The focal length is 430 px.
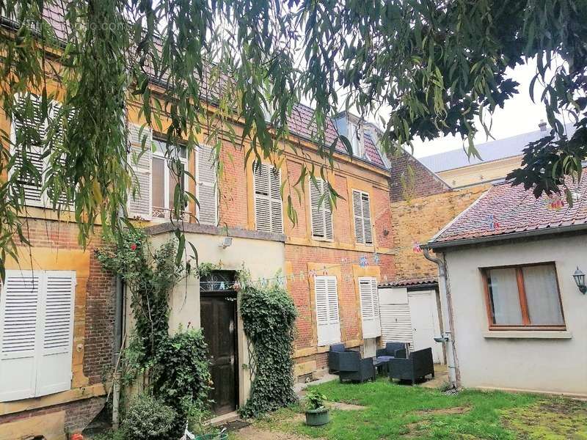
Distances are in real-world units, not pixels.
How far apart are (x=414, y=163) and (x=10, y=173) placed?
43.1 feet

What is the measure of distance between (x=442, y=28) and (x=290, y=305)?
630 centimetres

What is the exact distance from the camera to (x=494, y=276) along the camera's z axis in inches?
359

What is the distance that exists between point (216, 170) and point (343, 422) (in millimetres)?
5568

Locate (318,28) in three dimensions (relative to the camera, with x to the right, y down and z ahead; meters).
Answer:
(0.17, -1.29, 2.93)

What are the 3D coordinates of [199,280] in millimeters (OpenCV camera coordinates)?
(-1634, 1049, 7531)

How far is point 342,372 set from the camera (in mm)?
10633

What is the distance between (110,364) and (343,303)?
6.92m

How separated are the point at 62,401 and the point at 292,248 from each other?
6296 mm

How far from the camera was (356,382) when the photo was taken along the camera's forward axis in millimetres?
10516

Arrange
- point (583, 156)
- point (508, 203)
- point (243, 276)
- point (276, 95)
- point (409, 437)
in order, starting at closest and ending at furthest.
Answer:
point (276, 95) < point (583, 156) < point (409, 437) < point (243, 276) < point (508, 203)

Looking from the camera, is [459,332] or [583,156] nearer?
[583,156]

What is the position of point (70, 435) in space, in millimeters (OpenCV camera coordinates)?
(-3416, 3304, 6645)

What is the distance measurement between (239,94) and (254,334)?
5.65 meters

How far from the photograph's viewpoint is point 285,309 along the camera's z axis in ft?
28.4

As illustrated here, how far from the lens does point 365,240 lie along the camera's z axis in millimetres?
14039

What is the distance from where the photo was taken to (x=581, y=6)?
292 cm

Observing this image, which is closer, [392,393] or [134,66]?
[134,66]

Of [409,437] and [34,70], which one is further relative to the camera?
[409,437]

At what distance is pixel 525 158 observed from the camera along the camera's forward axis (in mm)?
4598

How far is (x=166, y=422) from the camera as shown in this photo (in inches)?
247

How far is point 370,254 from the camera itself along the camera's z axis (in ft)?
46.2

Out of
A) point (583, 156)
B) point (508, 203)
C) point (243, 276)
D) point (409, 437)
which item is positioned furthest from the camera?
point (508, 203)
